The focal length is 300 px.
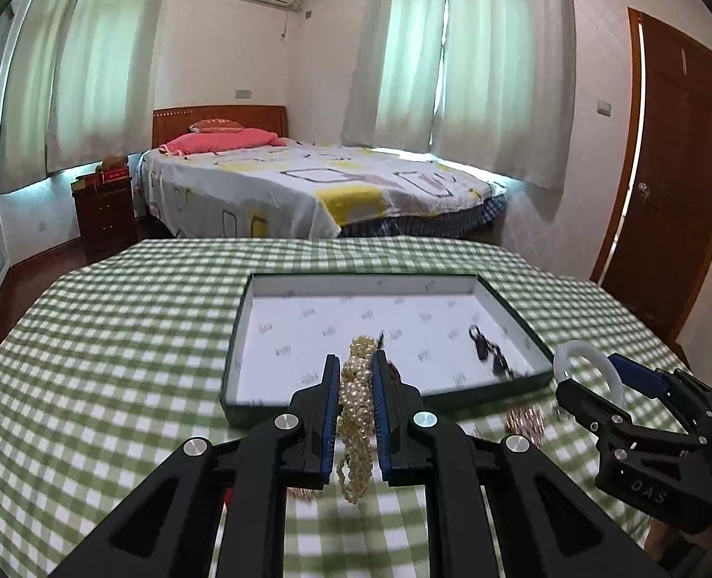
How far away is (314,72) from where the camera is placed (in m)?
2.233

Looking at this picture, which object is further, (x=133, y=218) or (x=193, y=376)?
(x=133, y=218)

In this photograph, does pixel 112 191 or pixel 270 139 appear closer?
pixel 112 191

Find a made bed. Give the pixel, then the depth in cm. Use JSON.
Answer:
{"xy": [313, 191], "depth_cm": 67.4}

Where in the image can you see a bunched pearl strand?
[356,401]

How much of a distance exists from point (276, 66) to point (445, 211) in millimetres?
2541

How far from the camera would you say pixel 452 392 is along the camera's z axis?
23.0cm

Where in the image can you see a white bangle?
(592,356)

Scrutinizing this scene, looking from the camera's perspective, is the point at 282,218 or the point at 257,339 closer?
the point at 257,339

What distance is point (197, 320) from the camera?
330 millimetres

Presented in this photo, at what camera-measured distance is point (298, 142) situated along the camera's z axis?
8.046 ft

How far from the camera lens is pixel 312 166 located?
3.446ft

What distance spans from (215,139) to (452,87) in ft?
5.462

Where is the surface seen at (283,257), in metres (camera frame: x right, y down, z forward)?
(-0.125, -0.054, 0.504)

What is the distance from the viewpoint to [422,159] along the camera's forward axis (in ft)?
6.122

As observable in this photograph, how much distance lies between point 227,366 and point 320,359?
99 millimetres

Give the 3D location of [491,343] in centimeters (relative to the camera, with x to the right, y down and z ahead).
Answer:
(16.3, 6.6, 33.0)

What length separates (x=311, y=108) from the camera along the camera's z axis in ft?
7.949

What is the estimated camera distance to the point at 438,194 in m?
1.124

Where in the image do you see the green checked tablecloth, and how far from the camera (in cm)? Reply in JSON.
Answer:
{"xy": [123, 332], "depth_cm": 28.4}

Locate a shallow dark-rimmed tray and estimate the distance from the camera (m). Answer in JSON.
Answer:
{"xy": [519, 320], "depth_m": 0.339}

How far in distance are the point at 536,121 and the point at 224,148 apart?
6.647 ft
